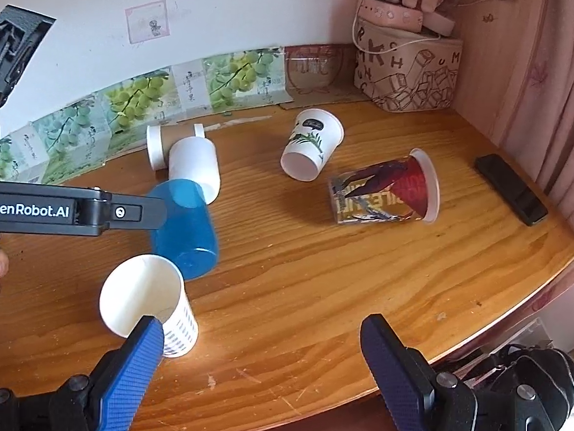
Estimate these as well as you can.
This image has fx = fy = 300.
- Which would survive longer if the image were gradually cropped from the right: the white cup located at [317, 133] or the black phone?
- The white cup.
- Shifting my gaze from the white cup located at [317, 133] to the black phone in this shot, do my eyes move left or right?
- Right.
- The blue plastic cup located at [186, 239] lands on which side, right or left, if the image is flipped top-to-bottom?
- Left.
